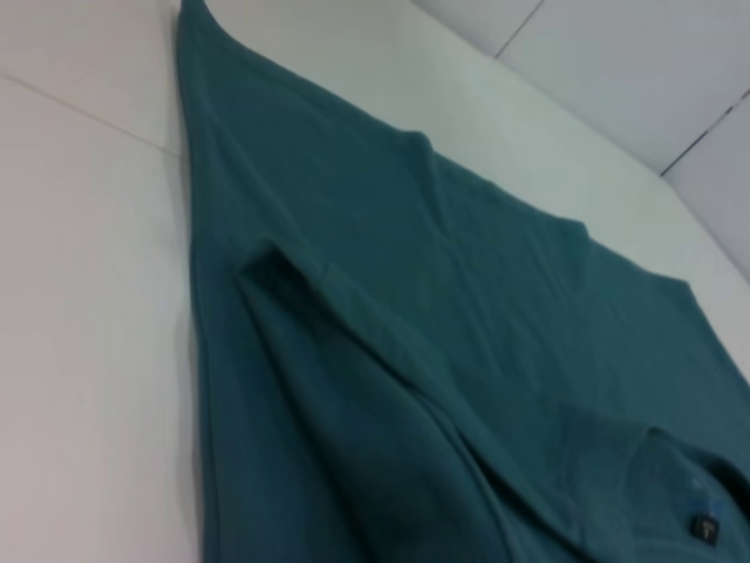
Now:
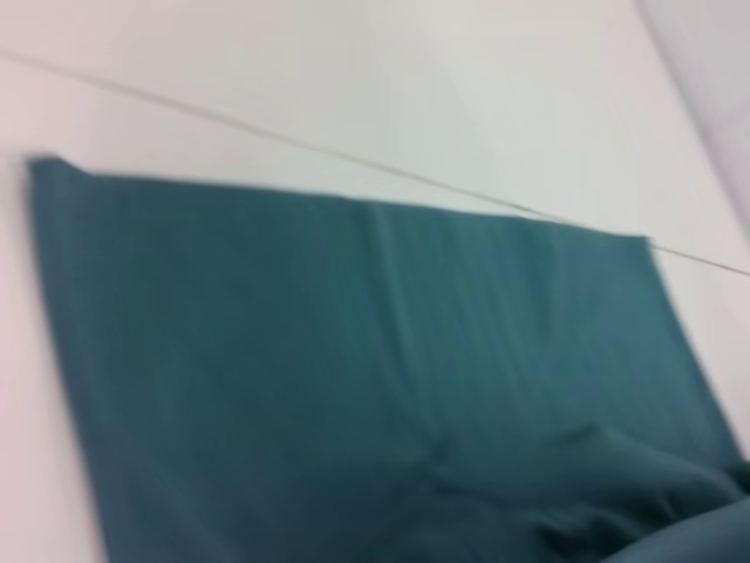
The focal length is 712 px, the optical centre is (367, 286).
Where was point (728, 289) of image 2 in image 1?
out of view
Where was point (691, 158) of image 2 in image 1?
out of view
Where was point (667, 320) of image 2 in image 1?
out of view
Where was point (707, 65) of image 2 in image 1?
out of view
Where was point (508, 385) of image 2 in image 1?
[685, 546]
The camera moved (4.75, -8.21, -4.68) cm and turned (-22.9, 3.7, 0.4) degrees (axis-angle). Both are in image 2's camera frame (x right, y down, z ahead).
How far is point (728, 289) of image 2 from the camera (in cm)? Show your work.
Match in image 1: out of view, so can't triangulate
Estimated depth ≈ 74.8 cm
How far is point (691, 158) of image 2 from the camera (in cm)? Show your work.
Match in image 1: out of view, so can't triangulate
Estimated depth ≈ 86.3 cm
